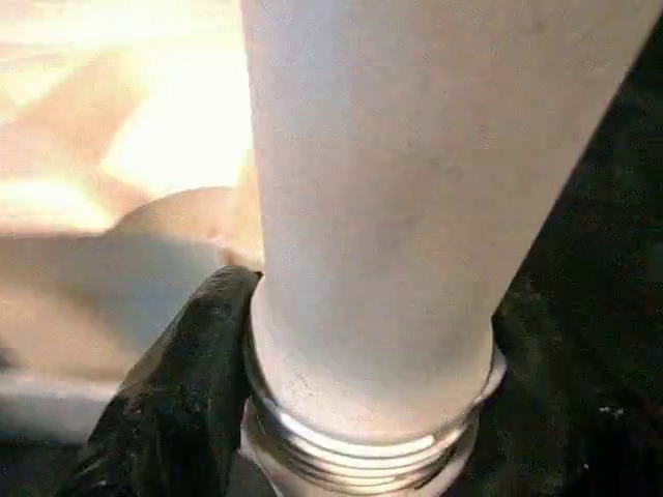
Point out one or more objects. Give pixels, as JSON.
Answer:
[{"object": "leg", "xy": [394, 207]}]

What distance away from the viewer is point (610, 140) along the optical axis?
205 millimetres
